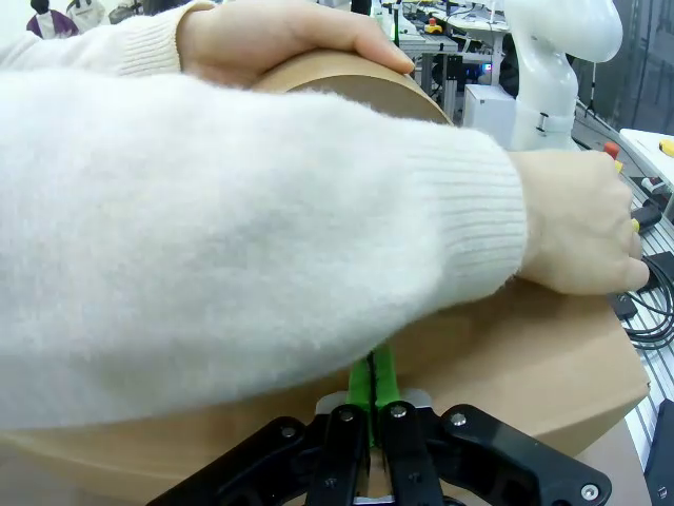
Q: Is point (209, 446) or point (606, 132) the nearer one? Tell me briefly.
A: Checking point (209, 446) against point (606, 132), the one with less depth is point (209, 446).
Q: which of point (571, 79) and point (100, 490) does the camera see from farther away
Tell me briefly.
A: Of point (571, 79) and point (100, 490), the more remote from the camera is point (571, 79).
Q: Is the separation between point (562, 346) and the camera under 10 in?
A: yep
Q: Between point (606, 132) and point (562, 346), how far is it? Tell me briefly.
A: In the real scene, point (562, 346) and point (606, 132) are separated by 136.8 in, point to point.
